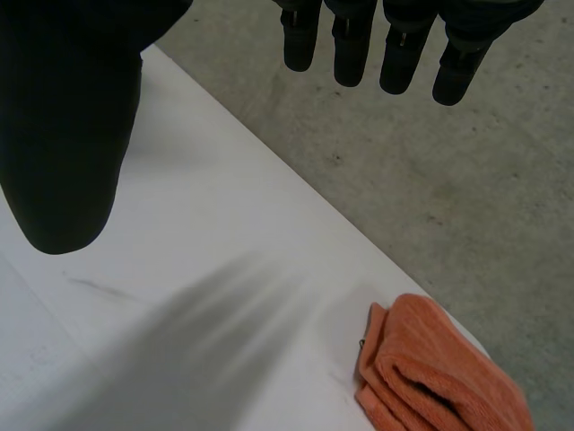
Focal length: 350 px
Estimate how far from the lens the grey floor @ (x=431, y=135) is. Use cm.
60.2
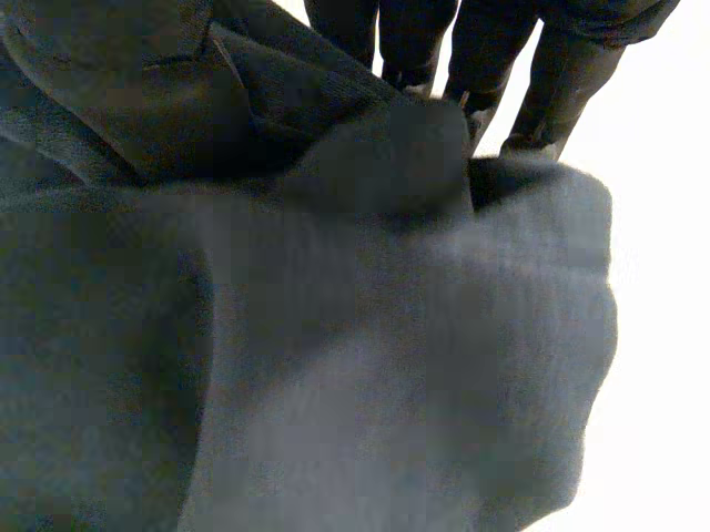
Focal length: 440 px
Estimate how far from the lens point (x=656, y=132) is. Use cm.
62.1
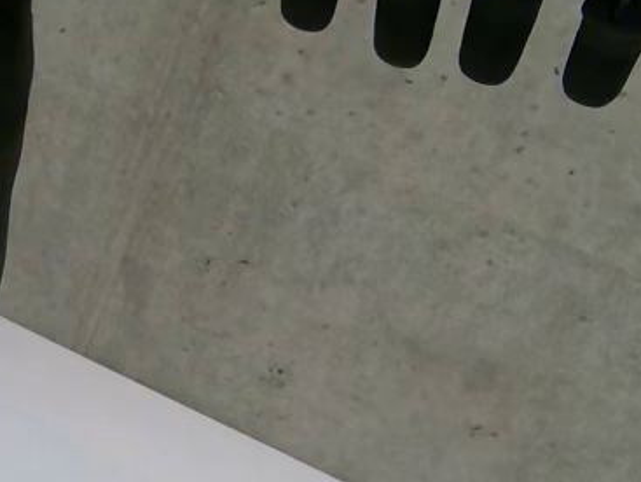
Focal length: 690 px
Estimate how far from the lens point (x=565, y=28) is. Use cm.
63.7
